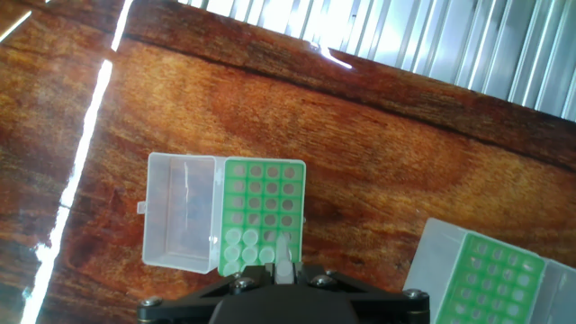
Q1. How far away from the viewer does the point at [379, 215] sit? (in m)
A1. 0.563 metres.

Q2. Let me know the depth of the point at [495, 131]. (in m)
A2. 0.566 metres.

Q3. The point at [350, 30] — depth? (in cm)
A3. 56.4 centimetres.

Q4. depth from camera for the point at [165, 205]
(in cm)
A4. 49.1 centimetres.

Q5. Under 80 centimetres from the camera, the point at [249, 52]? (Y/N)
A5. Y.

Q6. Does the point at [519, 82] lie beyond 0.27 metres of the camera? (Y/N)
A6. Y.

